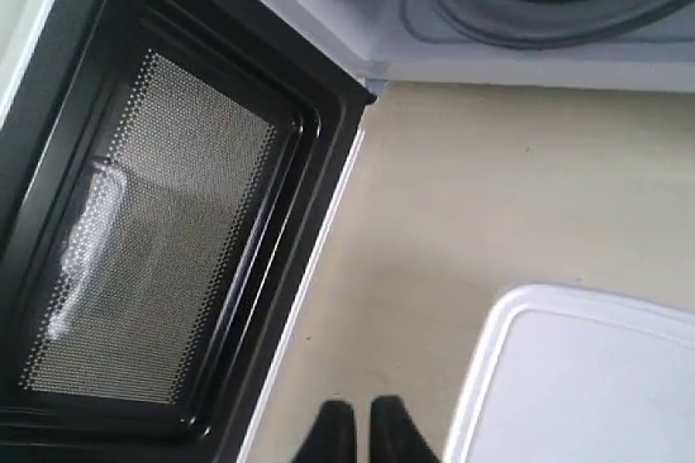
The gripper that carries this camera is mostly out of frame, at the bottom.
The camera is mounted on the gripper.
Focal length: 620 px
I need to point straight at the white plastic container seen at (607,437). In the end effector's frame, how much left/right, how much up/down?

right: 11.6 centimetres, down: 9.7 centimetres

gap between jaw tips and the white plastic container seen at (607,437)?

20.6 centimetres

